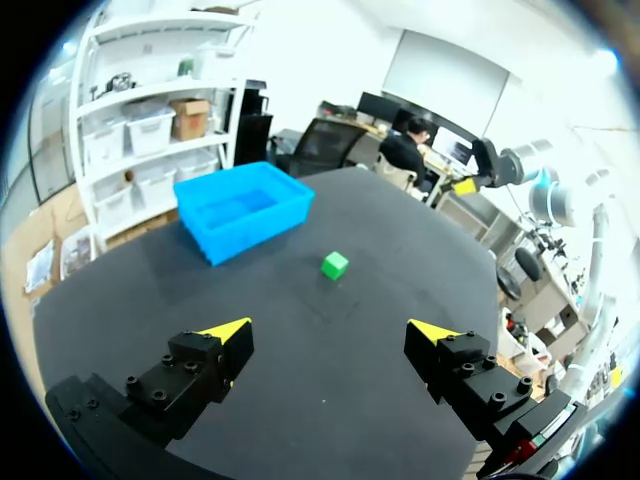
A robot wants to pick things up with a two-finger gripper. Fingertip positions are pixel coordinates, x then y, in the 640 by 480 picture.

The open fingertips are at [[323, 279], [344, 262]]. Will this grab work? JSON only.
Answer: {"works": true}

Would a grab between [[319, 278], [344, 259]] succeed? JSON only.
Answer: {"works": true}

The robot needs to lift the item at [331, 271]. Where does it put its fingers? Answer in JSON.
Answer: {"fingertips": [[321, 259], [345, 278]]}

